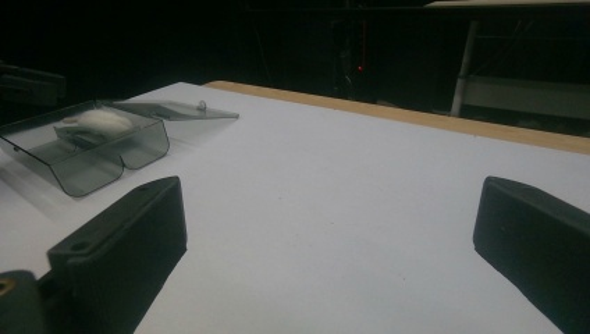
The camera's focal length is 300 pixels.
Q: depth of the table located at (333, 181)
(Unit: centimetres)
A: 30.6
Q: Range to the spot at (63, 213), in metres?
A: 0.290
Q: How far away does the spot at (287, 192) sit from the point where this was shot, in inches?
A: 11.6
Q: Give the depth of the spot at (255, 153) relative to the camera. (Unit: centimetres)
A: 37.1
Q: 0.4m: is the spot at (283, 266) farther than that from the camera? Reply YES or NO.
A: NO.
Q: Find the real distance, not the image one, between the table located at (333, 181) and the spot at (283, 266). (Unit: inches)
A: 4.5
